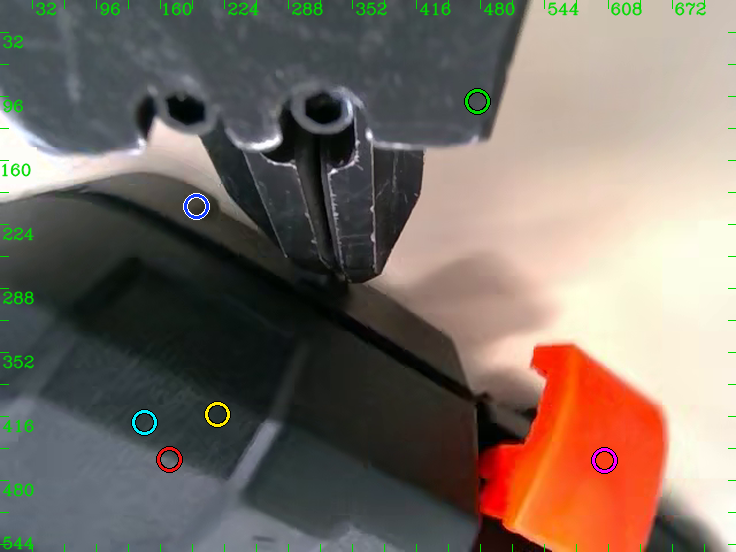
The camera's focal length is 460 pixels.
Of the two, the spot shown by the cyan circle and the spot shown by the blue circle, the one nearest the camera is the spot shown by the cyan circle.
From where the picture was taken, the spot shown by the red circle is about 0.065 m away.
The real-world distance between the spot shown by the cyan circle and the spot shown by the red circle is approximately 0.007 m.
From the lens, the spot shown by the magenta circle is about 0.078 m away.
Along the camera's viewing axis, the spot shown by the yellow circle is 0.060 m out.
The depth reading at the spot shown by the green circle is 0.048 m.
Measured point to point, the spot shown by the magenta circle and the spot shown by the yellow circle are 0.065 m apart.
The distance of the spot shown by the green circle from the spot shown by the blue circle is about 0.065 m.
